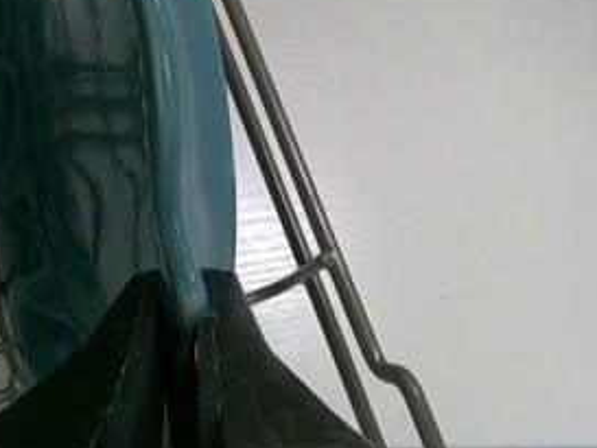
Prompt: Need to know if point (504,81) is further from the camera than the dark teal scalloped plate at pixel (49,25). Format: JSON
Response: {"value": true}

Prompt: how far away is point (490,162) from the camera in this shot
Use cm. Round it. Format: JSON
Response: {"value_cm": 39}

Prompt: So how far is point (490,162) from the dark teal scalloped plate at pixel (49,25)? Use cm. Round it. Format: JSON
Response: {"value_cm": 26}

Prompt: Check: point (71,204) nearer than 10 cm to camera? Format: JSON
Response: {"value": false}

